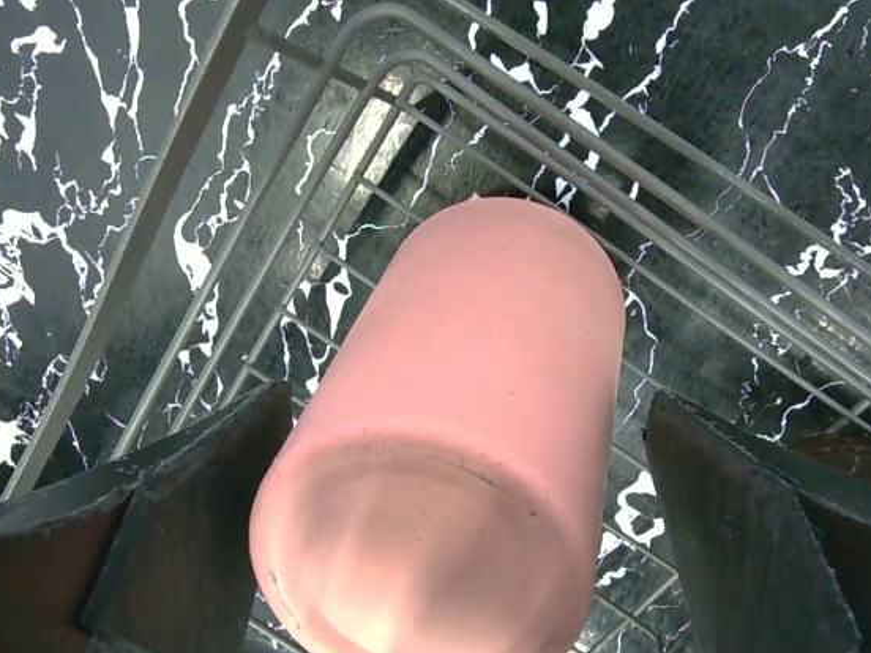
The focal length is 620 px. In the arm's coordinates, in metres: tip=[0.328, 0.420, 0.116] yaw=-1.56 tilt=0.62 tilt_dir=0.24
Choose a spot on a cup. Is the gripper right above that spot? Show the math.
Cup: pixel (464, 456)
Spot straight below the gripper: (462, 401)
Offset right in the image: about 0.009 m
Offset up in the image: about 0.013 m, after correcting for the viewing angle (in raw pixels, the point is below the landing spot)
Image right, in the arm's axes = (cos(yaw), sin(yaw)) = (cos(-1.56), sin(-1.56)) = (0.011, -1.000)
Image up, in the arm's axes = (-sin(yaw), cos(yaw)) = (1.000, 0.011)
Move = offset right * image right + offset up * image up = 0.009 * (0.011, -1.000) + 0.013 * (1.000, 0.011) = (0.013, -0.009) m
Goal = tip + move = (0.328, 0.420) + (0.013, -0.009) = (0.341, 0.411) m
Distance to move = sqrt(0.013^2 + (-0.009)^2) = 0.016 m
Lined up (within 0.02 m)? 0.016 < 0.02, so yes
